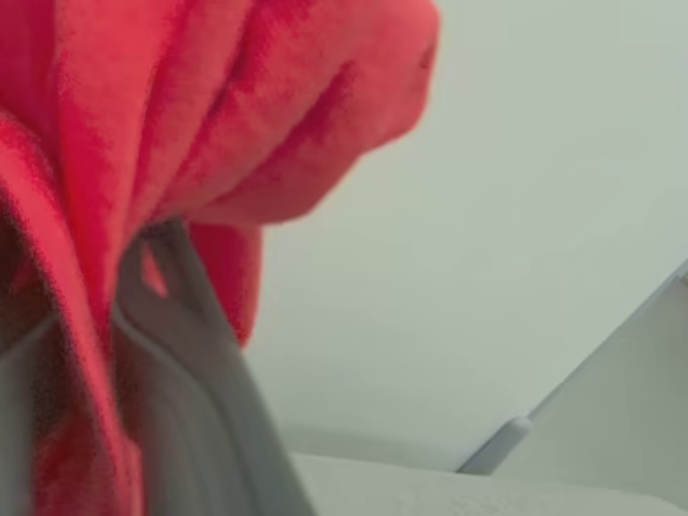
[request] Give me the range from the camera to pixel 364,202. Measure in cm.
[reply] Looks like 86.5 cm.
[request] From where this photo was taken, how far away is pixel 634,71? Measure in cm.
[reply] Approximately 93.3 cm.
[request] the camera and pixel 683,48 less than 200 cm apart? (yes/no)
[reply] yes
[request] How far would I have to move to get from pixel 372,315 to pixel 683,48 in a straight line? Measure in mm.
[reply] Estimated: 398 mm.
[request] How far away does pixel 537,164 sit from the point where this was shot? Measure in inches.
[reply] It's about 37.7 in away.
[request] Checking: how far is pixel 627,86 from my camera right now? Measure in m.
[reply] Close to 0.943 m.
